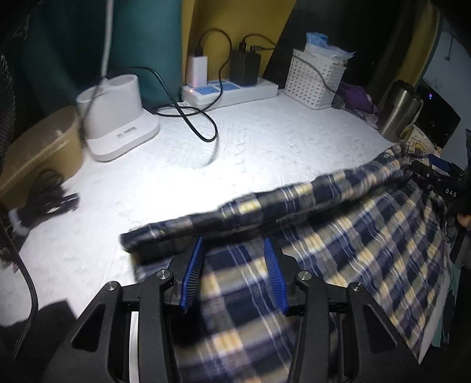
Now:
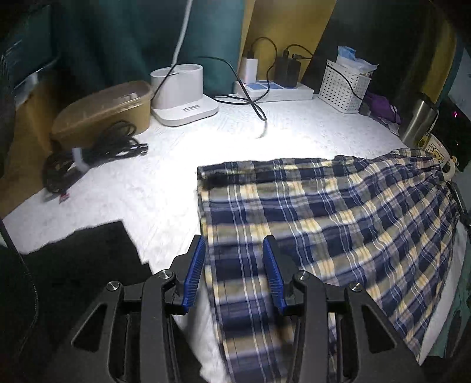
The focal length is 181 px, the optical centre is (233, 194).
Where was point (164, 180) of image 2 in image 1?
[96, 245]
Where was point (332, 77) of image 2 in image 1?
[300, 69]
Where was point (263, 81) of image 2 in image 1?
[216, 82]
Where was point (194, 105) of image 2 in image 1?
[129, 128]
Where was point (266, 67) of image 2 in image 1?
[219, 64]
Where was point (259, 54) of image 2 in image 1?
[209, 50]
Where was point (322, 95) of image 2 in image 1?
[288, 90]
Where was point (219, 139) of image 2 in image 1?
[157, 174]
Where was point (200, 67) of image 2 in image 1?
[135, 77]
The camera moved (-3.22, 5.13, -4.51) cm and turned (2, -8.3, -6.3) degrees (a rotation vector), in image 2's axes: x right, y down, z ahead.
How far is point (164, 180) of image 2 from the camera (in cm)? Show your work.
Same point in image 1: (96, 245)
Lens distortion: too large to triangulate
Estimated depth: about 17.8 cm
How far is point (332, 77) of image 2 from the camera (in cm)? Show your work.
Same point in image 1: (300, 69)
Lens distortion: too large to triangulate
Estimated depth: about 32.2 cm
